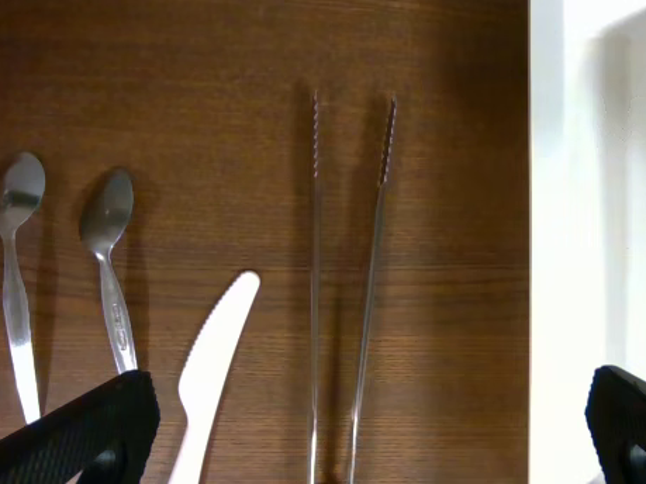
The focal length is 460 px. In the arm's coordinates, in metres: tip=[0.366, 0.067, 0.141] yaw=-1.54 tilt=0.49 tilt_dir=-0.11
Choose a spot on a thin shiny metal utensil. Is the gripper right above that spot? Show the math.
Thin shiny metal utensil: at (391, 120)
Spot straight below the gripper: (352, 303)
Gap right in the image: about 0.020 m
Gap up in the image: about 0.099 m
Image right, in the arm's axes = (cos(yaw), sin(yaw)) = (cos(-1.54), sin(-1.54)) = (0.031, -1.000)
Image up, in the arm's axes = (-sin(yaw), cos(yaw)) = (1.000, 0.031)
Move = gap right * image right + gap up * image up = 0.020 * (0.031, -1.000) + 0.099 * (1.000, 0.031) = (0.100, -0.017) m
Target = tip + move = (0.366, 0.067) + (0.100, -0.017) = (0.466, 0.050) m
Distance to move = sqrt(0.100^2 + (-0.017)^2) = 0.101 m
Lined up (within 0.02 m)? 0.101 >= 0.02, so no
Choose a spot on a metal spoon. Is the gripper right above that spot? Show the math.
Metal spoon: at (103, 218)
Spot straight below the gripper: (352, 303)
Gap right in the image: about -0.129 m
Gap up in the image: about 0.044 m
Image right, in the arm's axes = (cos(yaw), sin(yaw)) = (cos(-1.54), sin(-1.54)) = (0.031, -1.000)
Image up, in the arm's axes = (-sin(yaw), cos(yaw)) = (1.000, 0.031)
Move = gap right * image right + gap up * image up = -0.129 * (0.031, -1.000) + 0.044 * (1.000, 0.031) = (0.040, 0.130) m
Target = tip + move = (0.366, 0.067) + (0.040, 0.130) = (0.406, 0.197) m
Distance to move = sqrt(0.040^2 + 0.130^2) = 0.136 m
Lined up (within 0.02 m)? 0.136 >= 0.02, so no
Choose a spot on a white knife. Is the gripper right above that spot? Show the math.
White knife: at (207, 366)
Spot straight below the gripper: (352, 303)
Gap right in the image: about -0.076 m
Gap up in the image: about -0.033 m
Image right, in the arm's axes = (cos(yaw), sin(yaw)) = (cos(-1.54), sin(-1.54)) = (0.031, -1.000)
Image up, in the arm's axes = (-sin(yaw), cos(yaw)) = (1.000, 0.031)
Move = gap right * image right + gap up * image up = -0.076 * (0.031, -1.000) + (-0.033) * (1.000, 0.031) = (-0.035, 0.075) m
Target = tip + move = (0.366, 0.067) + (-0.035, 0.075) = (0.331, 0.142) m
Distance to move = sqrt((-0.035)^2 + 0.075^2) = 0.083 m
Lined up (within 0.02 m)? 0.083 >= 0.02, so no
